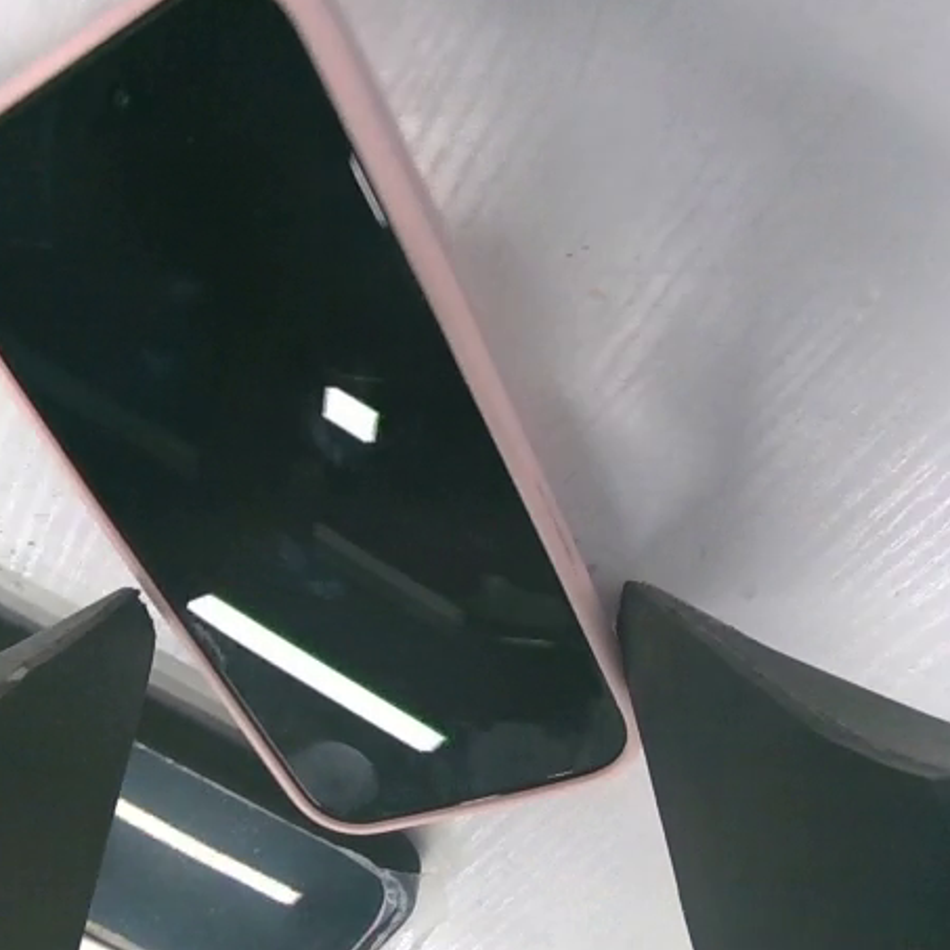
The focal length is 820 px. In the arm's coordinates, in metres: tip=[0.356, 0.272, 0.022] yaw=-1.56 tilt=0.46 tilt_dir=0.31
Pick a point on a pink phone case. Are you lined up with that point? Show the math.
Pink phone case: pixel (330, 45)
Where the gripper would land: (382, 604)
Error right in the picture ≈ -0.007 m
Error up in the picture ≈ 0.090 m
Picture right, in the arm's axes = (cos(yaw), sin(yaw)) = (cos(-1.56), sin(-1.56)) = (0.011, -1.000)
Picture up, in the arm's axes = (-sin(yaw), cos(yaw)) = (1.000, 0.011)
Move = error right * picture right + error up * picture up = -0.007 * (0.011, -1.000) + 0.090 * (1.000, 0.011) = (0.090, 0.008) m
Target = tip + move = (0.356, 0.272) + (0.090, 0.008) = (0.446, 0.280) m
Length of the move = sqrt(0.090^2 + 0.008^2) = 0.090 m
Lined up (within 0.02 m)? 0.090 >= 0.02, so no
